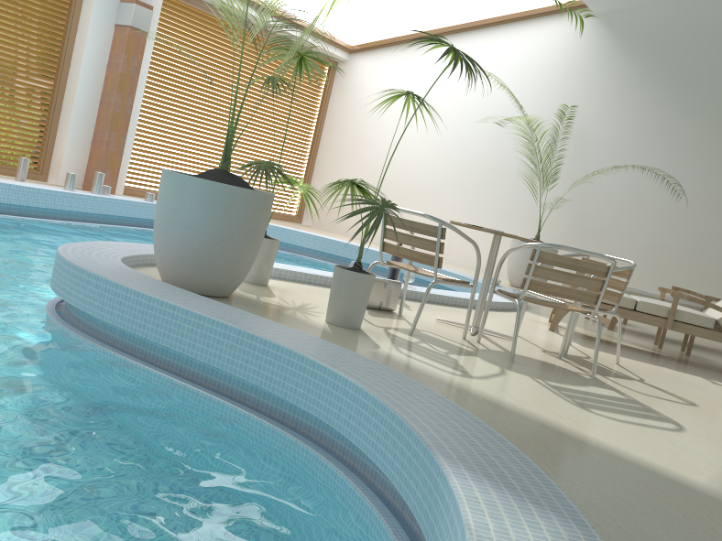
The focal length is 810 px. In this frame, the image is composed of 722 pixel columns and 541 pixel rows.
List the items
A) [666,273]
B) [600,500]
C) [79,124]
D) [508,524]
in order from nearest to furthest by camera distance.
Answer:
1. [508,524]
2. [600,500]
3. [79,124]
4. [666,273]

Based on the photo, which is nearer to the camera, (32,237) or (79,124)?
(32,237)

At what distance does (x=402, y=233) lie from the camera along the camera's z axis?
17.1 feet

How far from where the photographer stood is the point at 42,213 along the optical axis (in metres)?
8.67

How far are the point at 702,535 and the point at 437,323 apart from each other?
11.0 ft

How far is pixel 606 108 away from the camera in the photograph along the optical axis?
1185 cm

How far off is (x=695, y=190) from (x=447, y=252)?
3.84 metres

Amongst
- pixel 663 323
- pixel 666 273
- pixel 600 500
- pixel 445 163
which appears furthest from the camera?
pixel 445 163

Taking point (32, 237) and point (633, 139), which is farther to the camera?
point (633, 139)

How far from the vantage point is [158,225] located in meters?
4.52

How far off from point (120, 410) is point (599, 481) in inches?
69.4

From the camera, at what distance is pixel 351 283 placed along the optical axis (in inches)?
180

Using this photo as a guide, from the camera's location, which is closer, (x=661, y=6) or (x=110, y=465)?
(x=110, y=465)

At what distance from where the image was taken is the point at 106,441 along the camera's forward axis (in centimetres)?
275

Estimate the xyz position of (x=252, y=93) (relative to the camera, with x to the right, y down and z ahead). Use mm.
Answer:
(-1802, -2935, 13424)

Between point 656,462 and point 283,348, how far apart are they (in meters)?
1.53

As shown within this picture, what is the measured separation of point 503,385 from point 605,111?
8.85 metres

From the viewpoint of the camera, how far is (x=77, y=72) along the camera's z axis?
33.4 feet

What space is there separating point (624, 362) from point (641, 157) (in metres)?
6.38

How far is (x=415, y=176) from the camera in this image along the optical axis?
13573 millimetres

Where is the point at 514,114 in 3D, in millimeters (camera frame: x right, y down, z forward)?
(2385, -2422, 12645)

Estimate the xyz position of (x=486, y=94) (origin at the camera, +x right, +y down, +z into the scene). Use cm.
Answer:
(200, -280, 1292)

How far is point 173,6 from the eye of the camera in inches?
458
